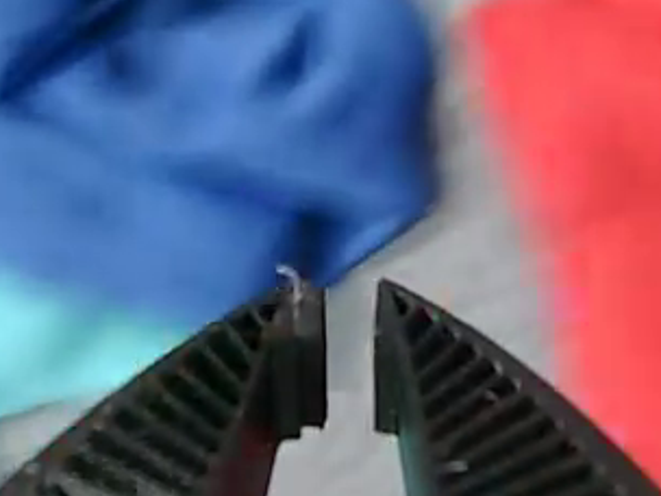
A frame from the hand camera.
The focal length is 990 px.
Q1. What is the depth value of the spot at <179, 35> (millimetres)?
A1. 241 mm

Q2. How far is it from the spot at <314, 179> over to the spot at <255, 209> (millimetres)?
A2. 16 mm

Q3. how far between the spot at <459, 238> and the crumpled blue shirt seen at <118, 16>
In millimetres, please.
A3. 105 mm

